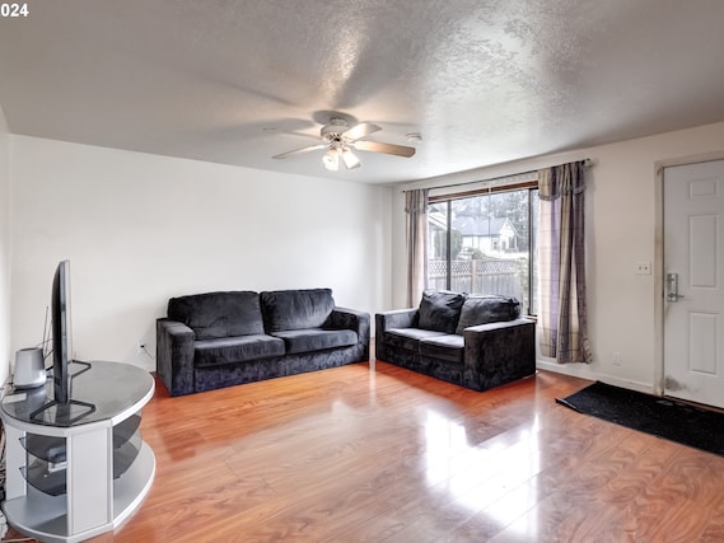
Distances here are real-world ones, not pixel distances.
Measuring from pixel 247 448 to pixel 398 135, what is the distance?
2749mm

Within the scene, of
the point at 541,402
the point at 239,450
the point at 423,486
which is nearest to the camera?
the point at 423,486

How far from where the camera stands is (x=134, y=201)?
14.1 feet

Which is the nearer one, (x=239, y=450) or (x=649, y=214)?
(x=239, y=450)

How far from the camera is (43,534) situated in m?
1.82

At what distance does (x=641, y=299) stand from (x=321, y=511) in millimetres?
3403

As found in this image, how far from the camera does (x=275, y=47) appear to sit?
7.00ft

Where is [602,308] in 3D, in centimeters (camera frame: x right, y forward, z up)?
(241, 395, -37)

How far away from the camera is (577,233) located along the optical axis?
4004 mm

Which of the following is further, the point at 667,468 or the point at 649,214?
the point at 649,214

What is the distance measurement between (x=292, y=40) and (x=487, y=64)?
1090 mm

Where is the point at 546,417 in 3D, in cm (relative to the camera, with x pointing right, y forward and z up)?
(145, 311, -115)

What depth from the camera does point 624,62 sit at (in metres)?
2.23

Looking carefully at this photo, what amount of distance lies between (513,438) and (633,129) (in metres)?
2.76

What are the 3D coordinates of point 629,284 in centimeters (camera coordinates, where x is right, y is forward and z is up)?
(256, 376, -12)

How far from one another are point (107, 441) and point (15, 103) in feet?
8.53

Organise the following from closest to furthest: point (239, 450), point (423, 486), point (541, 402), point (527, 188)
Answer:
point (423, 486)
point (239, 450)
point (541, 402)
point (527, 188)

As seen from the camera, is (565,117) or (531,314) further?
(531,314)

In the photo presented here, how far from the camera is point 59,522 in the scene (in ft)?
6.20

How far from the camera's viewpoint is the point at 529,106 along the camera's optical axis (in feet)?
9.46

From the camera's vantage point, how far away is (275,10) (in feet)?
5.97

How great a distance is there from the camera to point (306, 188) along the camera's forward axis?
546 centimetres

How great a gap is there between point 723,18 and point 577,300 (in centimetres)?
270
